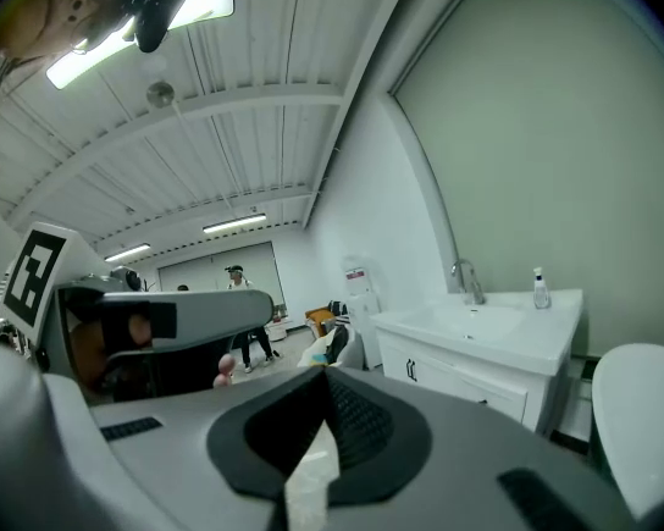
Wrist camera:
In the depth comparison of the point at x=366, y=332 and the point at x=275, y=363, the closer one is the point at x=366, y=332.
In the depth comparison of the point at x=327, y=187 and the point at x=432, y=303, the closer one is the point at x=432, y=303.
In the depth comparison of the point at x=252, y=133 and the point at x=469, y=204, the closer one is the point at x=469, y=204.
The point at x=448, y=276 is at a depth of 3.6 feet.
The straight-line distance between the point at x=275, y=363 and the point at x=252, y=133 is 10.5 feet.
The point at x=448, y=276 and the point at x=469, y=204 are 1.6 feet apart.
